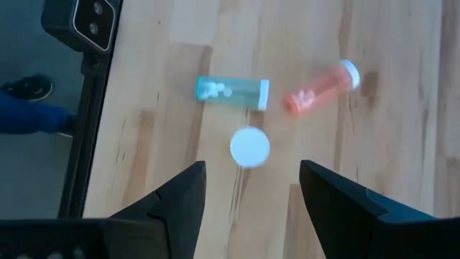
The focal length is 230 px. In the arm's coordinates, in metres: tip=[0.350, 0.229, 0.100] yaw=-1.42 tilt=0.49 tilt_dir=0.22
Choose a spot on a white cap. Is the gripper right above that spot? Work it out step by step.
White cap: pixel (249, 144)
Going straight down, the gripper lands at: (253, 167)
Gap right in the picture ≈ -0.003 m
Gap up in the picture ≈ 0.015 m
Picture right, in the arm's axes = (cos(yaw), sin(yaw)) = (cos(-1.42), sin(-1.42)) = (0.150, -0.989)
Picture up, in the arm's axes = (-sin(yaw), cos(yaw)) = (0.989, 0.150)
Move = gap right × picture right + gap up × picture up = -0.003 × (0.150, -0.989) + 0.015 × (0.989, 0.150) = (0.014, 0.005) m
Goal = tip + move = (0.350, 0.229) + (0.014, 0.005) = (0.364, 0.234) m
Length of the move = √(0.014² + 0.005²) = 0.015 m
Lined up (within 0.02 m)? 0.015 < 0.02, so yes
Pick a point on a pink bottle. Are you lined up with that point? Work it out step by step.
Pink bottle: pixel (339, 81)
Going straight down, the gripper lands at: (253, 167)
Gap right in the picture ≈ 0.082 m
Gap up in the picture ≈ 0.076 m
Picture right, in the arm's axes = (cos(yaw), sin(yaw)) = (cos(-1.42), sin(-1.42)) = (0.150, -0.989)
Picture up, in the arm's axes = (-sin(yaw), cos(yaw)) = (0.989, 0.150)
Move = gap right × picture right + gap up × picture up = 0.082 × (0.150, -0.989) + 0.076 × (0.989, 0.150) = (0.087, -0.070) m
Goal = tip + move = (0.350, 0.229) + (0.087, -0.070) = (0.437, 0.159) m
Length of the move = √(0.087² + (-0.070)²) = 0.112 m
Lined up (within 0.02 m)? 0.112 ≥ 0.02, so no
